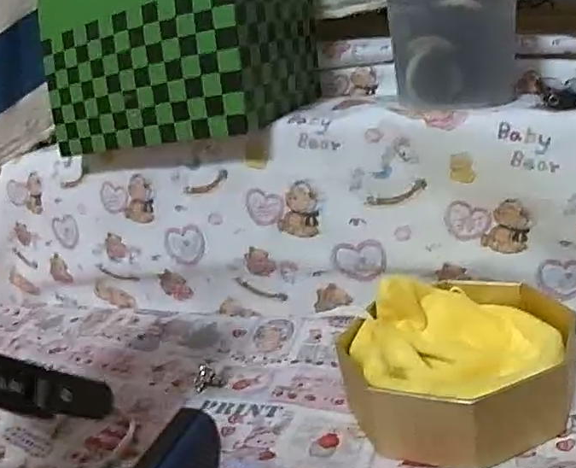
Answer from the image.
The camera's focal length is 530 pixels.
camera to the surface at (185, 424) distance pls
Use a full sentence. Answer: The surface at (185, 424) lies at roughly 0.099 m from the camera.
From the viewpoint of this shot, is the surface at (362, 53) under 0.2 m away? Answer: no
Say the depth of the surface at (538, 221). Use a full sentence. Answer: The surface at (538, 221) lies at roughly 0.283 m from the camera.
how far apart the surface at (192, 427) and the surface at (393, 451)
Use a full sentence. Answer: The distance from the surface at (192, 427) to the surface at (393, 451) is 0.159 m.
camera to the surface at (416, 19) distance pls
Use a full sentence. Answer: The camera sees the surface at (416, 19) at a depth of 0.295 m.
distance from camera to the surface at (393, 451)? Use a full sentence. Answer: Measured from the camera, the surface at (393, 451) is 0.227 m away.
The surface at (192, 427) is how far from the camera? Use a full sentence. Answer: The surface at (192, 427) sits 0.098 m from the camera.
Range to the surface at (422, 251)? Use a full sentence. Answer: The scene depth at the surface at (422, 251) is 0.322 m.
